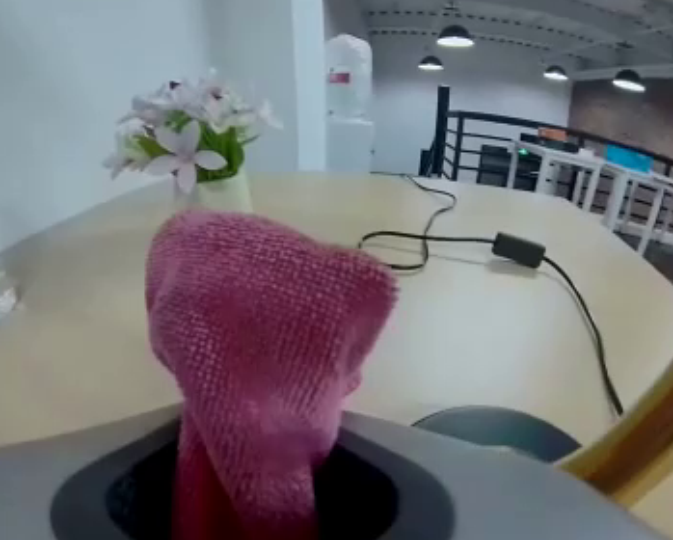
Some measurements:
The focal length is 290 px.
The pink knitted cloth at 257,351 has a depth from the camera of 6 cm.
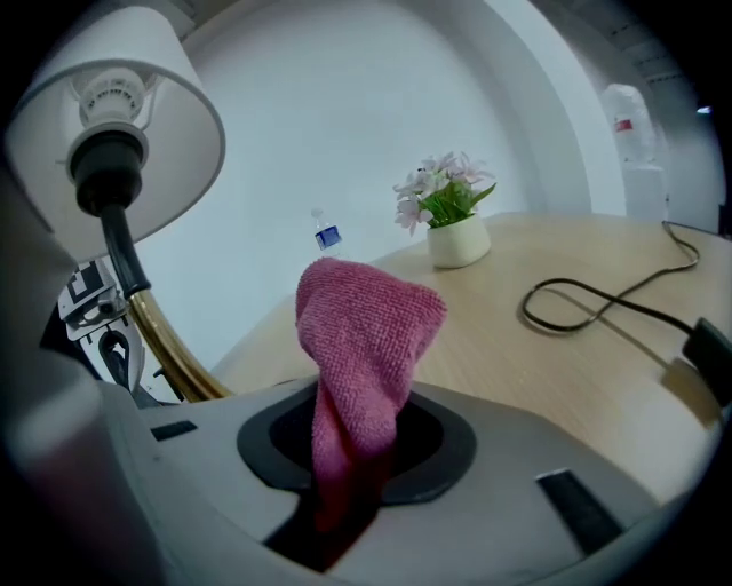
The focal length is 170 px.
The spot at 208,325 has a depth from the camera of 80 cm.
